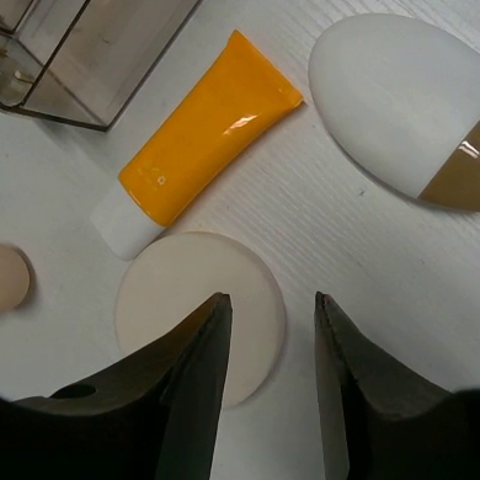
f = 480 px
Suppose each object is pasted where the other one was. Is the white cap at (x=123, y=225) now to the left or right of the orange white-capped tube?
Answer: right
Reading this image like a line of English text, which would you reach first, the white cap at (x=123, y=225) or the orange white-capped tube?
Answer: the white cap
